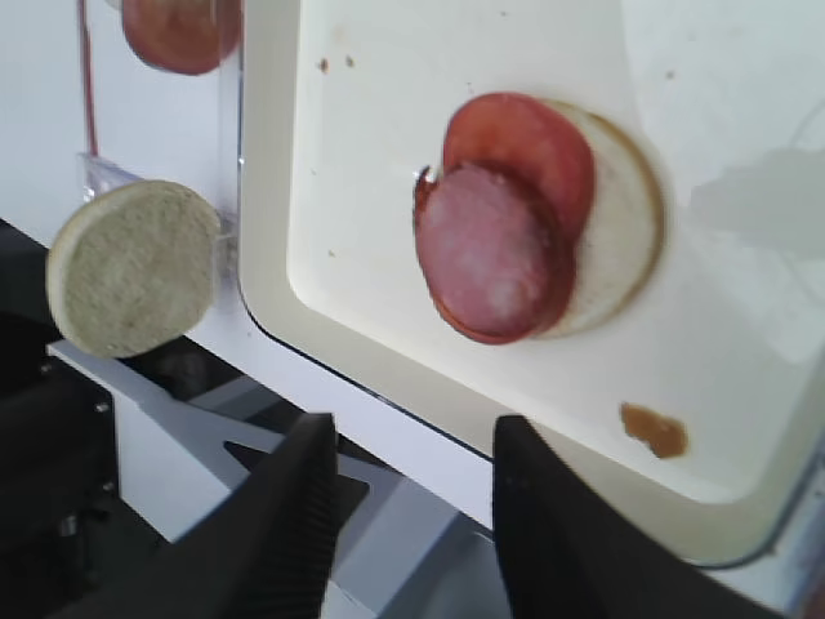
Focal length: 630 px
**Can you tell me how I should move the hand, sideways, vertically and forward or back, to get to the tomato slice @ [184, 38], in centimetres?**
Left: 9.7 centimetres; up: 7.5 centimetres; forward: 19.3 centimetres

